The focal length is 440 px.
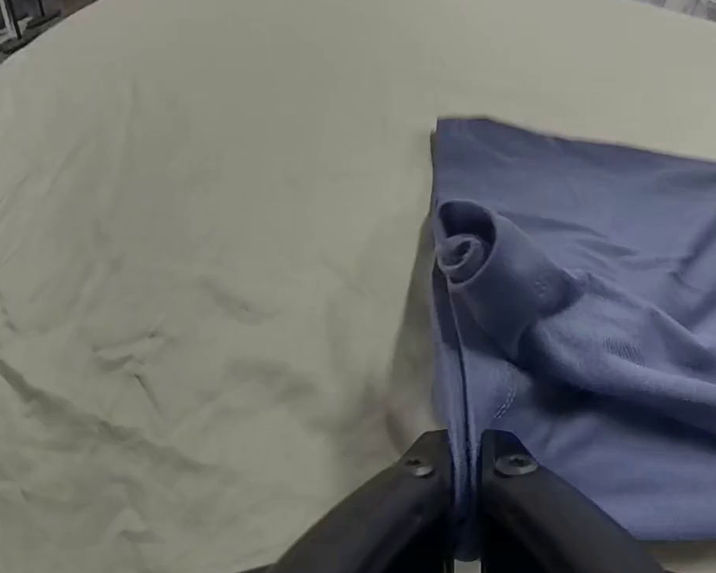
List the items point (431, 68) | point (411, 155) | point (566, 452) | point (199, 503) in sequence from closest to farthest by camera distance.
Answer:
point (566, 452) → point (199, 503) → point (411, 155) → point (431, 68)

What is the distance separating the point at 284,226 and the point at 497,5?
20.82 inches

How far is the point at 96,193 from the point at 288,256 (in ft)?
0.56

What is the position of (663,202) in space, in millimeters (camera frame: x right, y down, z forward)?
(213, -58, 255)

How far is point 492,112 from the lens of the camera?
0.34m

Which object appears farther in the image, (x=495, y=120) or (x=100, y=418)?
(x=495, y=120)

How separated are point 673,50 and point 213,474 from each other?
0.74 meters

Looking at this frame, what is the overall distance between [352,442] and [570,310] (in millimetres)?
118

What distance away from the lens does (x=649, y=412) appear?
5.20 inches

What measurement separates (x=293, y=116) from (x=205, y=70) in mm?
150

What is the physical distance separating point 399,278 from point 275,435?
0.10 meters

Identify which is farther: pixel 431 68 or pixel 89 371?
pixel 431 68

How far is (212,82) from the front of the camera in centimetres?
39.2

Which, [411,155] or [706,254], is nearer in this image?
[706,254]

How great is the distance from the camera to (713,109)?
364 mm

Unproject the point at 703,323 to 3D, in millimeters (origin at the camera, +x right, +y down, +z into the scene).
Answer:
(188, 25, 192)

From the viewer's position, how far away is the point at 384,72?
0.39m

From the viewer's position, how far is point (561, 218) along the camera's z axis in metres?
0.24

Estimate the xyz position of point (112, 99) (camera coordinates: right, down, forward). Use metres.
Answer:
(-0.259, -0.176, 0.388)

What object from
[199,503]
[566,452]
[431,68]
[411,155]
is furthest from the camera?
[431,68]

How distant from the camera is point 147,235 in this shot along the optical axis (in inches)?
10.60

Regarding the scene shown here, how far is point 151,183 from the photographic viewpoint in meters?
0.30

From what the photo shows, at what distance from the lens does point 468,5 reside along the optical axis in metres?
0.54
